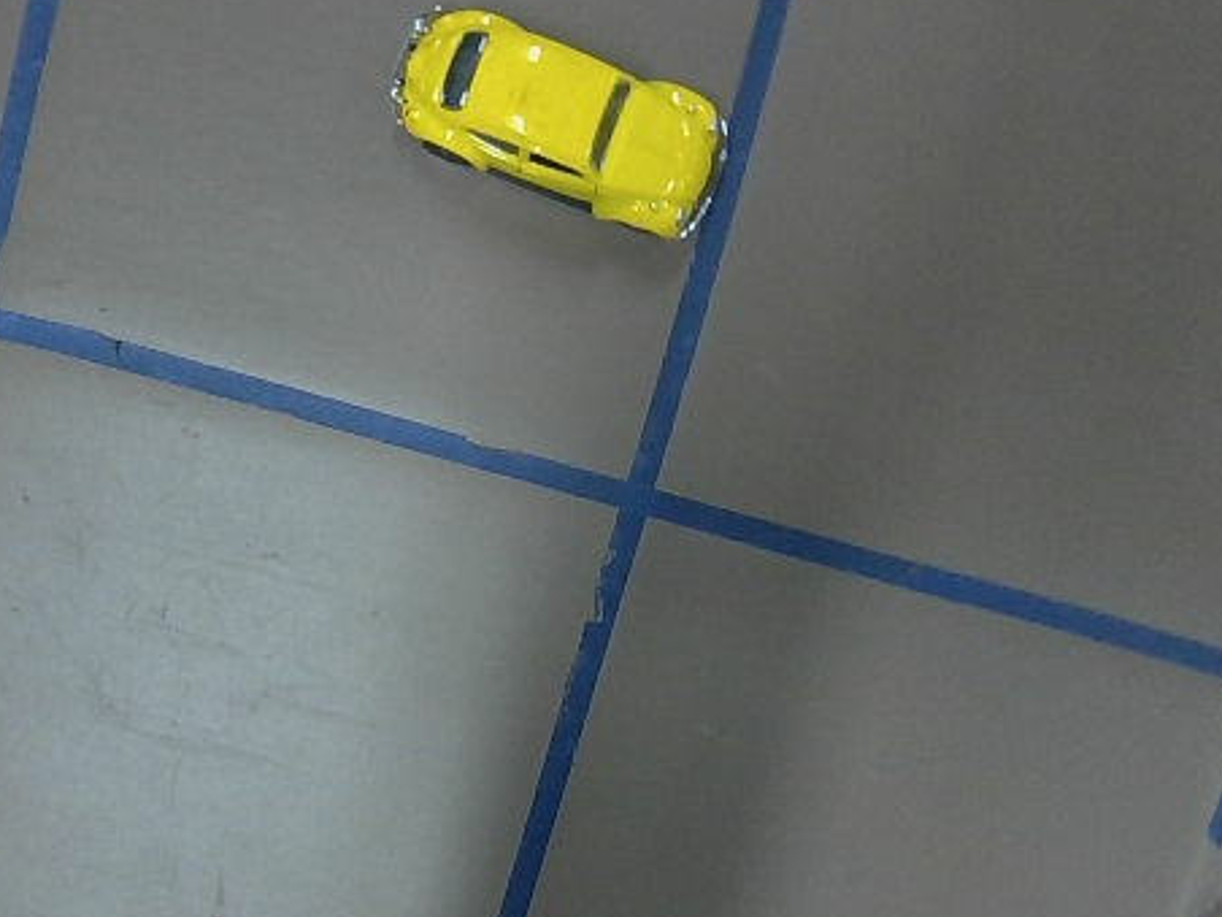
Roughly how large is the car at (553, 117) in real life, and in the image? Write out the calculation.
True span ≈ 11.2 cm
Opposite edges: (402, 60), (718, 180)
Span in the image = √((718 - 402)² + (180 - 60)²) = 338 px
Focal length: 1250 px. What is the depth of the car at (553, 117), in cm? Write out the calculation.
Distance = focal length · true span / span in the image = 1250 · 11.2 / 338 = 41.4 cm
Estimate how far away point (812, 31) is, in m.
0.43
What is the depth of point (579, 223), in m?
0.43
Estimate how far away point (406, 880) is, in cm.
45.5
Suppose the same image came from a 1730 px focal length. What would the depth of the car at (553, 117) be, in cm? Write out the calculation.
Distance = focal length · true span / span in the image = 1730 · 11.2 / 338 = 57.3 cm
